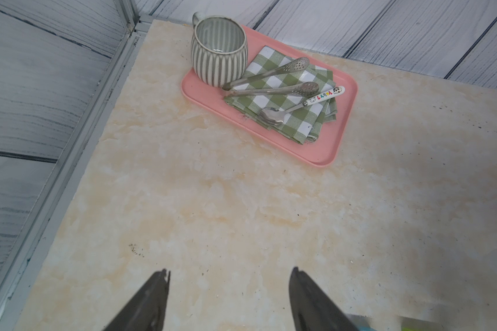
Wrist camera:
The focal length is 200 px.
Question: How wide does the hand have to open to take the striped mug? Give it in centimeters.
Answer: 9.6

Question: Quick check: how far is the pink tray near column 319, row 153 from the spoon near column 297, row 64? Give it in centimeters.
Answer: 16.8

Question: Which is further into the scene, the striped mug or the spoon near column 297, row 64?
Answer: spoon

